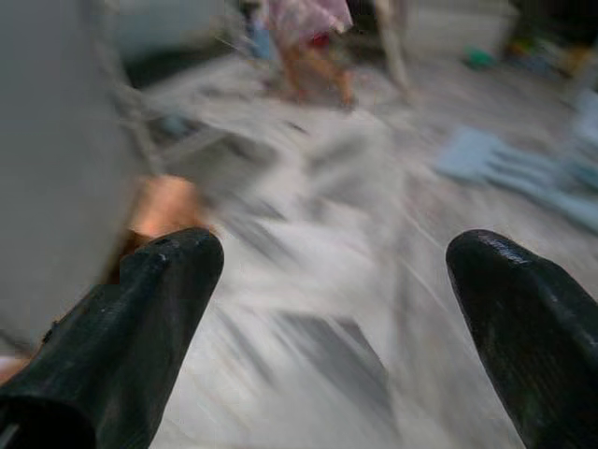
distance camera the spot at column 314, row 366
I need it in cm. Tell me briefly. 85.9 centimetres, roughly.
Which is further off, the spot at column 404, row 415 or the spot at column 576, row 300? Tell me briefly. The spot at column 404, row 415.
Let me know the depth of the spot at column 526, row 264. I need it in cm. Tell me briefly. 7.5 centimetres from the camera.
Check if the spot at column 426, row 276 is closer to camera than the spot at column 135, row 168. Answer yes or no. No
Looking at this photo, what's the depth of the spot at column 324, row 335? I need it in cm. Tell me briefly. Close to 90.9 centimetres.
How far is the spot at column 324, row 335 away from the spot at column 576, row 300? I need it in cm. Tell me briefly. Estimated: 88.3 centimetres.
